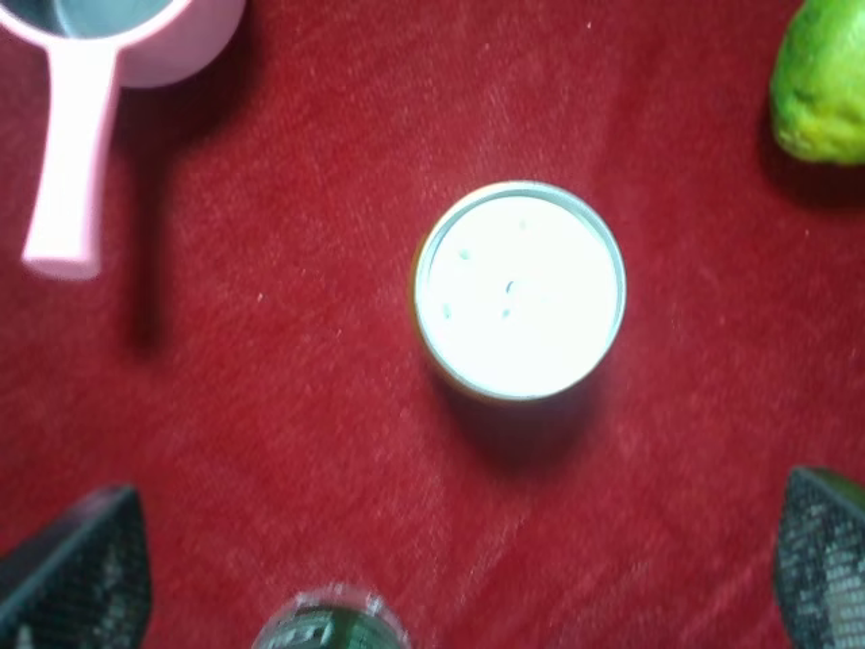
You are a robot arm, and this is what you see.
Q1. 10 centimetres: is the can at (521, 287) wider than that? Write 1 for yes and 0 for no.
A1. 0

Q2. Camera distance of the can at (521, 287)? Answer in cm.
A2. 23.0 centimetres

